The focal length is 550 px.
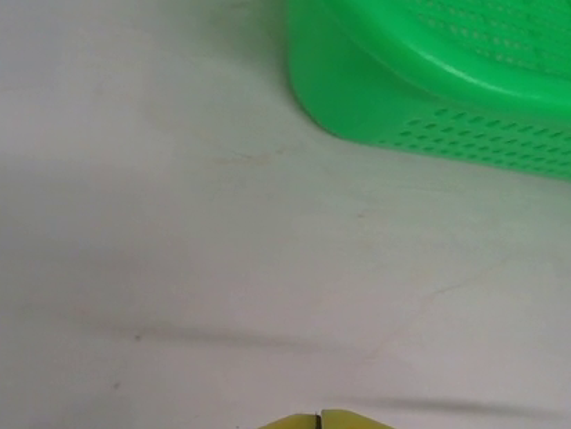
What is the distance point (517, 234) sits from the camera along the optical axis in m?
0.250

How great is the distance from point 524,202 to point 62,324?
8.22 inches

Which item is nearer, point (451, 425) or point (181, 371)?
point (181, 371)

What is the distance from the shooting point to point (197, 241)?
199mm

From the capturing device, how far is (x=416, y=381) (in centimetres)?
20.7

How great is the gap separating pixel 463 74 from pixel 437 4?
0.165 m

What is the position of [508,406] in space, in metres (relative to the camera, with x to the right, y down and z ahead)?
(0.092, 0.079, 0.216)

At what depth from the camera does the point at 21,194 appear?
185 mm

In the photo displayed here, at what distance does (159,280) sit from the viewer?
19.0 cm

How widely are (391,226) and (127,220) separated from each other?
106mm

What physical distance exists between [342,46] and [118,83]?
0.089m

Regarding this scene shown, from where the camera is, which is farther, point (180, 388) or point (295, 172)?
point (295, 172)

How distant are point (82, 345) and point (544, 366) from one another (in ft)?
0.616

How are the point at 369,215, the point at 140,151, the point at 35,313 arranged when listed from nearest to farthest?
the point at 35,313 → the point at 140,151 → the point at 369,215

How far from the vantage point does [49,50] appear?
0.678ft

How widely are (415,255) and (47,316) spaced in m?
0.141

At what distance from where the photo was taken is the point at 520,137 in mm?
204

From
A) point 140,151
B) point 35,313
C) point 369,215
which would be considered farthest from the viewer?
point 369,215

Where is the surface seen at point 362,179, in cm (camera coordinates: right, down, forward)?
(3.3, -1.5, 23.2)

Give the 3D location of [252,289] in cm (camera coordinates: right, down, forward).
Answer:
(-1.2, 2.8, 19.9)

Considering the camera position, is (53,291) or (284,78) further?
(284,78)

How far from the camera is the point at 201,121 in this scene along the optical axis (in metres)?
0.217

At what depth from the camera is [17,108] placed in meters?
0.195
